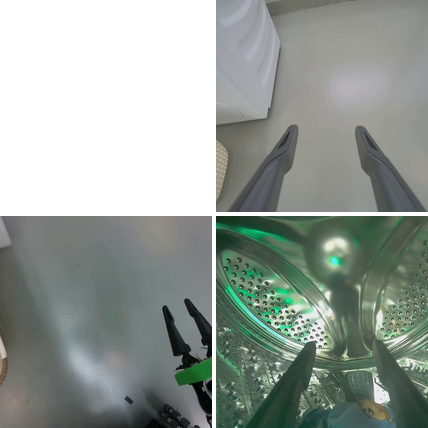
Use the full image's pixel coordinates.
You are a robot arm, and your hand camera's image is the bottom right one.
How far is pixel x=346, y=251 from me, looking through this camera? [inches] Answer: Roughly 9.0 in.
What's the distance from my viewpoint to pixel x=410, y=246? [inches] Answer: Roughly 8.1 in.
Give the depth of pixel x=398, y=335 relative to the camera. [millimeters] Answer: Roughly 290 mm.
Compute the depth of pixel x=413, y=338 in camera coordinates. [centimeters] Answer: Roughly 28.1 cm.
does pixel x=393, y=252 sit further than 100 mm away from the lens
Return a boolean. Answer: True
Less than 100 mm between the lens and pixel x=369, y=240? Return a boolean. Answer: False
